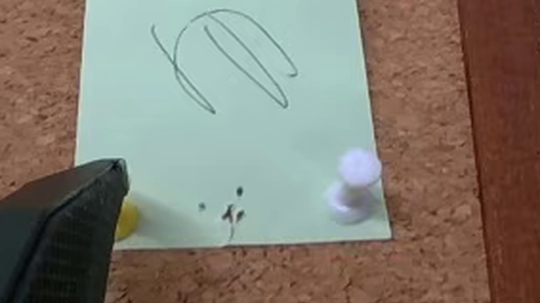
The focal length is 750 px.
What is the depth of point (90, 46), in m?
0.136
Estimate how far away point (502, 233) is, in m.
0.115
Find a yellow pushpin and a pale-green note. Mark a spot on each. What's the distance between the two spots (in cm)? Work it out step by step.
Yellow pushpin: at (134, 218), depth ≈ 11.5 cm
Pale-green note: at (224, 67), depth ≈ 13.4 cm
Offset in the image plane ≈ 2.7 cm
Depth offset = 13.4 - 11.5 = 1.9 cm
Distance = √(offset in the image plane² + depth offset²) = √(2.7² + 1.9²) = 3.3 cm
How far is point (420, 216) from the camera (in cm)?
11.9
